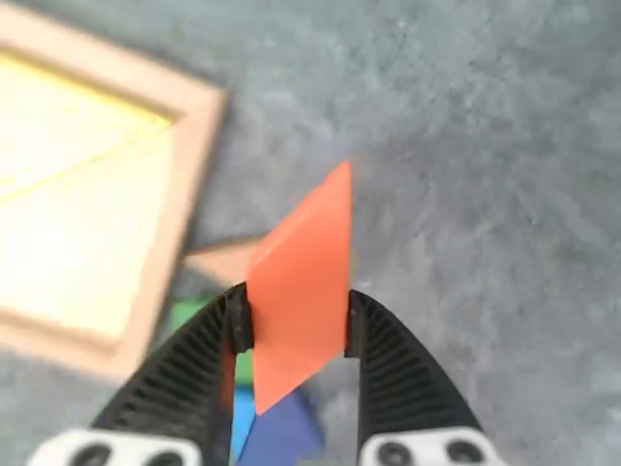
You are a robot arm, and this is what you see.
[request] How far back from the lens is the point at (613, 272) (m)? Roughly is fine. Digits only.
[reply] 0.18
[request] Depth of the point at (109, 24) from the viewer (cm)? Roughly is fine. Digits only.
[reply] 14
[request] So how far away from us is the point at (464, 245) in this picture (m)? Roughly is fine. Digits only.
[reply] 0.17
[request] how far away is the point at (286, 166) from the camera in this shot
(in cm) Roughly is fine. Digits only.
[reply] 16
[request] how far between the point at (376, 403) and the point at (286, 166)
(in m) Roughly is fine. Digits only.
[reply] 0.10
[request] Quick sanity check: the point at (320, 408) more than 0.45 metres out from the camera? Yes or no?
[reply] no
